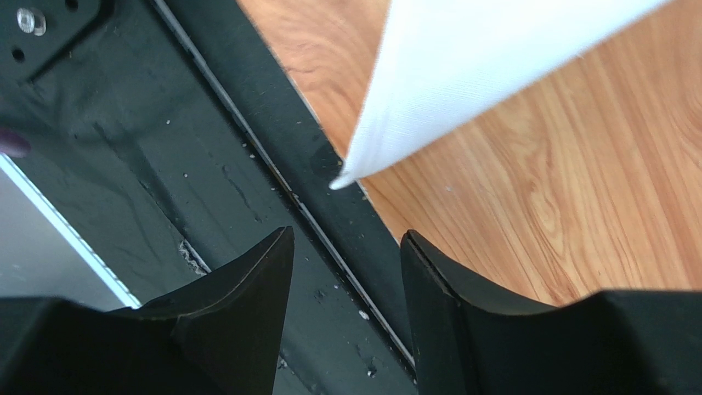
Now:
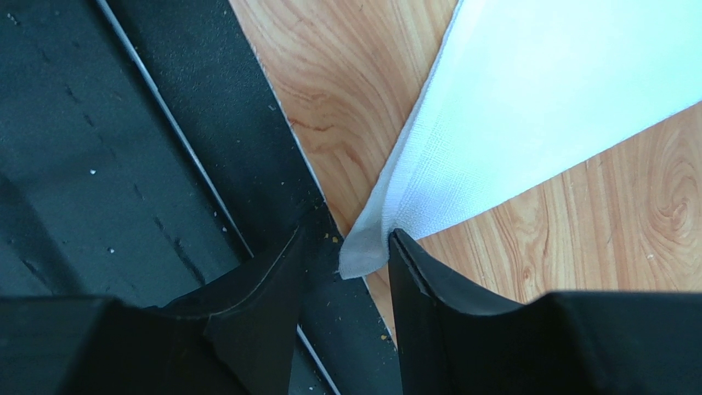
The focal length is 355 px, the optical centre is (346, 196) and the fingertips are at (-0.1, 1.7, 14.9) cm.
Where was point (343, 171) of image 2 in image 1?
[332, 103]
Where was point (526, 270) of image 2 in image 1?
[530, 183]
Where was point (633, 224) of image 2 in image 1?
[665, 126]
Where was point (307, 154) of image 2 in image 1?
[302, 92]
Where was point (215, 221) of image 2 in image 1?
[245, 150]
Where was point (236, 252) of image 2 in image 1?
[263, 173]
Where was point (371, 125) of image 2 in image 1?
[349, 63]
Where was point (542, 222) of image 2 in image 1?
[539, 132]
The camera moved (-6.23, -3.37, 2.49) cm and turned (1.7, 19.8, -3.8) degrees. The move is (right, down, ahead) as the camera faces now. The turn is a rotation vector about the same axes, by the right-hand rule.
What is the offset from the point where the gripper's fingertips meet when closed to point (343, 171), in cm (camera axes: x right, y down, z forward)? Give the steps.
Match in image 1: (332, 103)
Lens distortion: small
With the camera's turn undone = (332, 103) rotated by (-1.7, -19.8, 3.8) degrees = (209, 103)
Shift in x = 209 - 343 = -134 px
Pixels from centre = 209 - 346 = -137 px
Depth = (focal length · move right - pixels from centre · move ahead) / shift = (355 · (-6.23) - (-137) · 2.49) / (-134) = (-2211.65 - (-341.13)) / (-134) = -1870.52 / (-134) = 14.0 cm
Right of the camera = (x - centre x) · depth / focal length = (343 - 346) · 14.0 / 355 = -0.1 cm
Down from the camera = (y - centre y) · depth / focal length = (171 - 196) · 14.0 / 355 = -1.0 cm
From the fingertips = (right, down, depth) - fingertips = (-0.1, -1.0, 14.0) - (-0.1, 1.7, 14.9) = (0.0, -2.7, -0.9) cm
Would closing now pinch that exact spot? no
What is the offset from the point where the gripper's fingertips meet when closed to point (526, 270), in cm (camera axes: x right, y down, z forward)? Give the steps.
Match in image 1: (530, 183)
Lens distortion: small
With the camera's turn undone = (530, 183) rotated by (-1.7, -19.8, 3.8) degrees = (393, 202)
Shift in x = 393 - 526 = -133 px
Pixels from centre = 393 - 346 = 47 px
Depth = (focal length · move right - pixels from centre · move ahead) / shift = (355 · (-6.23) - 47 · 2.49) / (-133) = (-2211.65 - 117.03) / (-133) = -2328.68 / (-133) = 17.5 cm
Right of the camera = (x - centre x) · depth / focal length = (526 - 346) · 17.5 / 355 = 8.9 cm
Down from the camera = (y - centre y) · depth / focal length = (270 - 196) · 17.5 / 355 = 3.6 cm
From the fingertips = (right, down, depth) - fingertips = (8.9, 3.6, 17.5) - (-0.1, 1.7, 14.9) = (9.0, 1.9, 2.6) cm
Would closing now pinch that exact spot? no
